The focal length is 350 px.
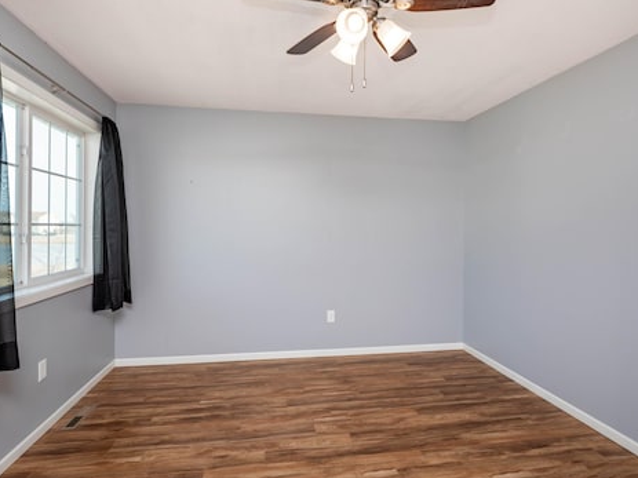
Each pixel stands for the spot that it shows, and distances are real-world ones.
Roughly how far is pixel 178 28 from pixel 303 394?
2.63m

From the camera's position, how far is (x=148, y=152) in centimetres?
326

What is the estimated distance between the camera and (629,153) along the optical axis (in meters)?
2.06

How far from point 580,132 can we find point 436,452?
90.0 inches

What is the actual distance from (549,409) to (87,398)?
3.40 metres

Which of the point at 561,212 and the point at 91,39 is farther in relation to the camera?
the point at 561,212

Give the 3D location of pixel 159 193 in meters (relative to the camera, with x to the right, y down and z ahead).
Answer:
(-1.50, -0.44, 3.29)

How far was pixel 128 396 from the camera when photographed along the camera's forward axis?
274 centimetres

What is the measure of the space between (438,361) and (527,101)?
8.09 feet

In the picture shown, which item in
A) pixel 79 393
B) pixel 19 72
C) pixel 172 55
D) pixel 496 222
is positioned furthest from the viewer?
pixel 496 222

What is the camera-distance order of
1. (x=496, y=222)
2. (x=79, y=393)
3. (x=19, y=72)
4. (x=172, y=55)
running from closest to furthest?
(x=19, y=72), (x=172, y=55), (x=79, y=393), (x=496, y=222)

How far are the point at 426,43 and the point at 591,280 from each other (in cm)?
189

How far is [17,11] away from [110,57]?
1.71ft

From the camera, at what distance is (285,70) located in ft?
8.12

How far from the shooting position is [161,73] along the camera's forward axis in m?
2.54

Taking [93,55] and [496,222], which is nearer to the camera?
[93,55]

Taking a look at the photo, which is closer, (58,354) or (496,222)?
(58,354)

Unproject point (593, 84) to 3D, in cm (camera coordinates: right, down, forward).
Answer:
(181, -102, 226)

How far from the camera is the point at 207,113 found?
330cm

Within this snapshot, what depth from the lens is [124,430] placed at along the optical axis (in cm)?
229

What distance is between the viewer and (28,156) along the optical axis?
2.12 metres

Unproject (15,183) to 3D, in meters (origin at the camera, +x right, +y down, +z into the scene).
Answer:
(-1.77, -0.33, 2.05)

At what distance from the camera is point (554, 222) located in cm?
260
